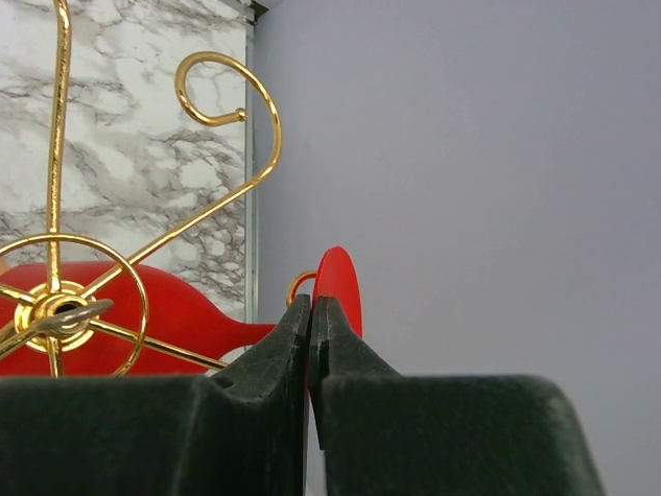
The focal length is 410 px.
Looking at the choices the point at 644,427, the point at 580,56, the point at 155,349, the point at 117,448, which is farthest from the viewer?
the point at 580,56

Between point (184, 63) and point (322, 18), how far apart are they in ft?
1.597

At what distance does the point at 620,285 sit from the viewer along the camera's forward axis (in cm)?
30.9

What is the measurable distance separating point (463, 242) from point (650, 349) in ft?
0.560

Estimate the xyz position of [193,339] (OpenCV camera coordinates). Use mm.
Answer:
(-58, 39, 175)

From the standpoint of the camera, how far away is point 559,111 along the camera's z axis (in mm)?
350

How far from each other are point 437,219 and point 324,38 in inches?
12.79

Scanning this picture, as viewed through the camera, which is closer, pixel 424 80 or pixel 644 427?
pixel 644 427

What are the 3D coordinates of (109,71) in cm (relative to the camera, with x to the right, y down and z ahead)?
(-25.4, -20.2, 47.0)

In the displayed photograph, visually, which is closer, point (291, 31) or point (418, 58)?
point (418, 58)

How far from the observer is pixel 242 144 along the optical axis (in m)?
0.593

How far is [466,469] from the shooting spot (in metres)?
0.030

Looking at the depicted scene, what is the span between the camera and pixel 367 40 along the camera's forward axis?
516 millimetres

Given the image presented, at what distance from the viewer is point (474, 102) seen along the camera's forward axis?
407mm

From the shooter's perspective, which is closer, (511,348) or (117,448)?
(117,448)

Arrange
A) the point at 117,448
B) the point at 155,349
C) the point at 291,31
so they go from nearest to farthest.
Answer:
the point at 117,448
the point at 155,349
the point at 291,31

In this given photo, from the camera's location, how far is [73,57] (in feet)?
1.457

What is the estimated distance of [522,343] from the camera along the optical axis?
35.8cm

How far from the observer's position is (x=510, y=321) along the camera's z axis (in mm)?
368

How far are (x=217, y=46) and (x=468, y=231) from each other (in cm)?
44.0

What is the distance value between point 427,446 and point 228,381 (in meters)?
0.051

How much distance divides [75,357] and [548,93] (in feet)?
1.297

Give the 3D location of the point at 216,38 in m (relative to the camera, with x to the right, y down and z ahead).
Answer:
(-0.162, -0.299, 0.584)
